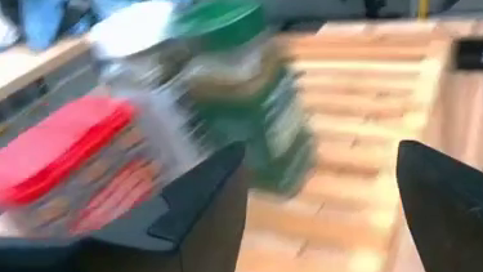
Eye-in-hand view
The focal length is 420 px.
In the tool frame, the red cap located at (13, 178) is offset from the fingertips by 4.8 inches to the left, 1.4 inches down and 2.1 inches forward.
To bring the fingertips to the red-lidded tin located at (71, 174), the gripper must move 3.9 inches to the left, 1.4 inches down and 2.3 inches forward.
